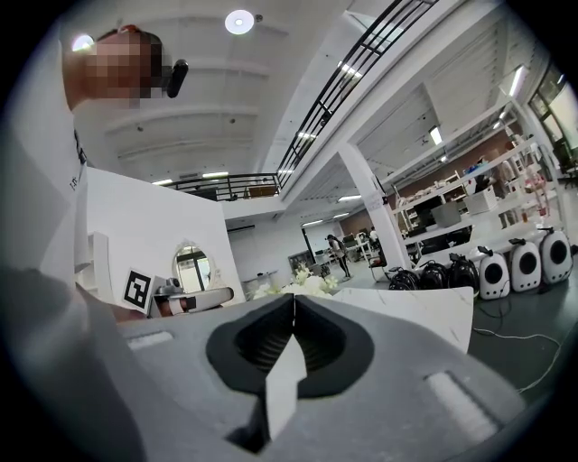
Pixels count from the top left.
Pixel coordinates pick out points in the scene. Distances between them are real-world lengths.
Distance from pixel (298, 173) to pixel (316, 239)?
About 329.2 centimeters apart.

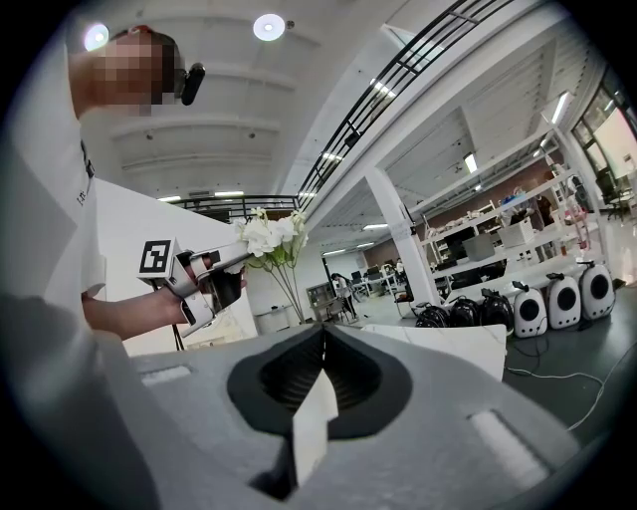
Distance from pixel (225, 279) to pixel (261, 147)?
About 632.1 centimeters apart.

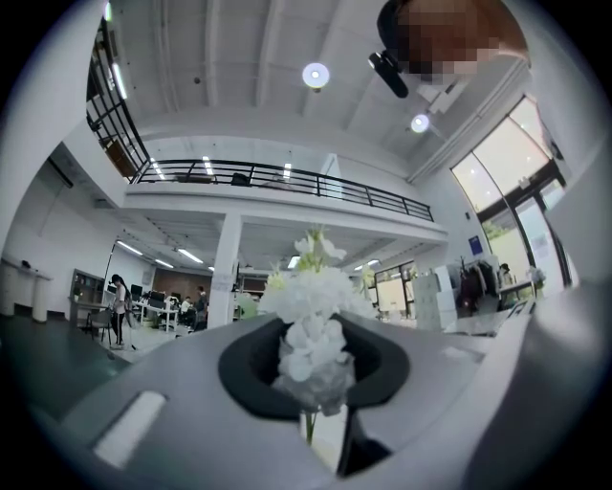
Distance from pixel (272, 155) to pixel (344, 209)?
About 447.5 centimeters apart.

